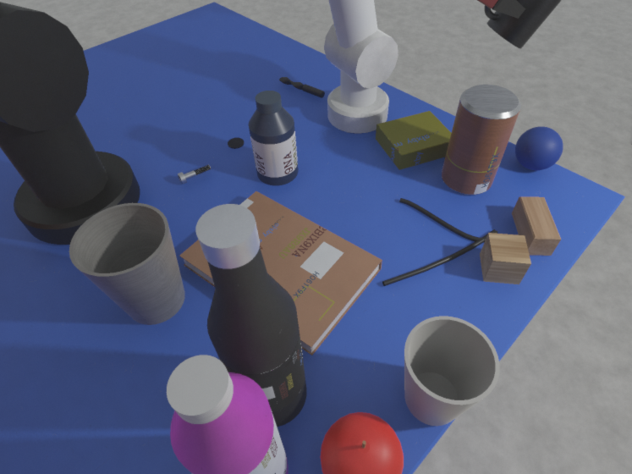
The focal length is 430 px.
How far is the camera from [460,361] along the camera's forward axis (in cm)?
36.9

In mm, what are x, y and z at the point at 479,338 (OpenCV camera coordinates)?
(129, 80, 338)

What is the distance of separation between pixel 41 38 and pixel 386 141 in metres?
0.404

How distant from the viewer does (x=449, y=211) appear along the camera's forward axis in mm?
534

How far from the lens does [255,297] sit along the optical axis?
0.249 m

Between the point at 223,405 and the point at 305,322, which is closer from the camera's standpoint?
the point at 223,405

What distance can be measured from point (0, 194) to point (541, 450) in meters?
1.385

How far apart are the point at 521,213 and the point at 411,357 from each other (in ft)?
0.806

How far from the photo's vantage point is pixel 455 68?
99.82 inches

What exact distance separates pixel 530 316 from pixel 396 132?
0.971ft

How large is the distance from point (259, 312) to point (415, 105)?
1.749ft

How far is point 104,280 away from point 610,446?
55.94 inches

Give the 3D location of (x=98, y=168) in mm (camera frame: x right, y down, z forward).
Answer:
(-258, -81, 517)

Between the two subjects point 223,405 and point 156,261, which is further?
point 156,261

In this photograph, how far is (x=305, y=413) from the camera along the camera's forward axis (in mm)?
384

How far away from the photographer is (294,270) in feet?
1.513

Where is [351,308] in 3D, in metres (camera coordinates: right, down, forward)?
(0.037, 0.074, 0.450)

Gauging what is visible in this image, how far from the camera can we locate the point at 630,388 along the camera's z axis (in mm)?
1305

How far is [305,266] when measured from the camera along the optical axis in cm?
46.4

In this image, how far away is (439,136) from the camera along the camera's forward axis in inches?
23.09
